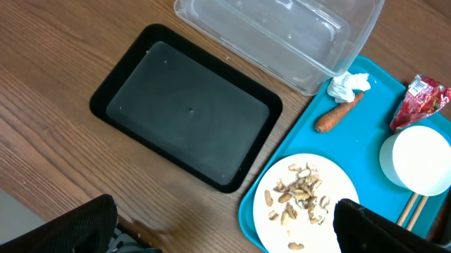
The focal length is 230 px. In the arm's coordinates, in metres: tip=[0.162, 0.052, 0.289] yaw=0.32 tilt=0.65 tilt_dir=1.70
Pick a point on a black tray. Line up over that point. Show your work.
Black tray: at (173, 97)
Going straight down, the gripper lands at: (199, 178)
Error right in the picture ≈ -0.049 m
Error up in the picture ≈ 0.138 m
Picture right, in the arm's axes = (cos(yaw), sin(yaw)) = (cos(0.32), sin(0.32)) = (0.949, 0.315)
Picture up, in the arm's axes = (-sin(yaw), cos(yaw)) = (-0.315, 0.949)
Move = error right × picture right + error up × picture up = -0.049 × (0.949, 0.315) + 0.138 × (-0.315, 0.949) = (-0.090, 0.116) m
New position = tip + move = (0.162, 0.052) + (-0.090, 0.116) = (0.072, 0.168) m
Length of the move = √((-0.090)² + 0.116²) = 0.147 m
Lined up to begin with (within 0.02 m)? 0.147 ≥ 0.02, so no
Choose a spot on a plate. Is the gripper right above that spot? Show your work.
Plate: at (315, 235)
Going straight down, the gripper lands at: (199, 178)
Error right in the picture ≈ 0.196 m
Error up in the picture ≈ -0.095 m
Picture right, in the arm's axes = (cos(yaw), sin(yaw)) = (cos(0.32), sin(0.32)) = (0.949, 0.315)
Picture up, in the arm's axes = (-sin(yaw), cos(yaw)) = (-0.315, 0.949)
Move = error right × picture right + error up × picture up = 0.196 × (0.949, 0.315) + (-0.095) × (-0.315, 0.949) = (0.216, -0.028) m
New position = tip + move = (0.162, 0.052) + (0.216, -0.028) = (0.378, 0.024) m
Length of the move = √(0.216² + (-0.028)²) = 0.218 m
Lined up (within 0.02 m)? 0.218 ≥ 0.02, so no
